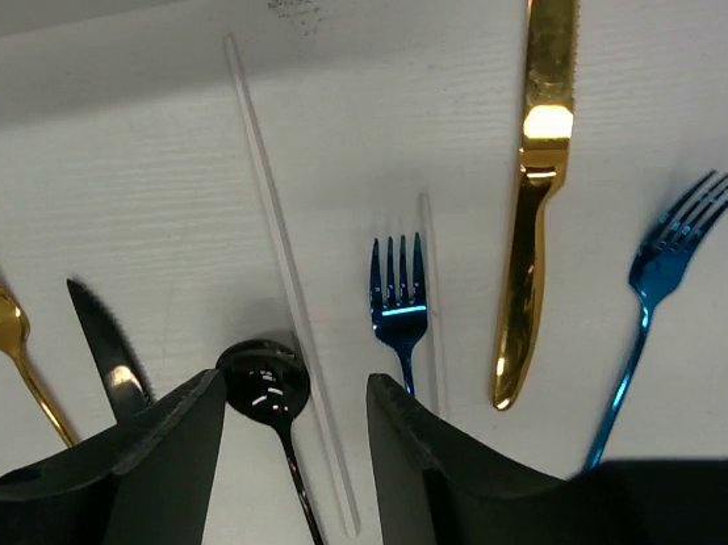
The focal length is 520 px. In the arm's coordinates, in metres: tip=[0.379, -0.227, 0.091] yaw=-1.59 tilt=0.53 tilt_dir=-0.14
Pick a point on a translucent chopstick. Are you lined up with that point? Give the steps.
Translucent chopstick: pixel (287, 276)
Going straight down, the gripper lands at: (290, 304)
Gap right in the picture ≈ -0.002 m
Gap up in the picture ≈ 0.012 m
Picture right, in the arm's axes = (cos(yaw), sin(yaw)) = (cos(-1.59), sin(-1.59)) = (-0.019, -1.000)
Picture up, in the arm's axes = (-sin(yaw), cos(yaw)) = (1.000, -0.019)
Move = gap right * picture right + gap up * picture up = -0.002 * (-0.019, -1.000) + 0.012 * (1.000, -0.019) = (0.012, 0.002) m
Target = tip + move = (0.379, -0.227) + (0.012, 0.002) = (0.391, -0.225) m
Distance to move = sqrt(0.012^2 + 0.002^2) = 0.012 m
Lined up (within 0.02 m)? 0.012 < 0.02, so yes
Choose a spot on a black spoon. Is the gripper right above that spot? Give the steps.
Black spoon: pixel (267, 374)
Going straight down, the gripper lands at: (290, 304)
Gap right in the picture ≈ -0.011 m
Gap up in the picture ≈ -0.023 m
Picture right, in the arm's axes = (cos(yaw), sin(yaw)) = (cos(-1.59), sin(-1.59)) = (-0.019, -1.000)
Picture up, in the arm's axes = (-sin(yaw), cos(yaw)) = (1.000, -0.019)
Move = gap right * picture right + gap up * picture up = -0.011 * (-0.019, -1.000) + (-0.023) * (1.000, -0.019) = (-0.023, 0.011) m
Target = tip + move = (0.379, -0.227) + (-0.023, 0.011) = (0.356, -0.216) m
Distance to move = sqrt((-0.023)^2 + 0.011^2) = 0.025 m
Lined up (within 0.02 m)? 0.025 >= 0.02, so no
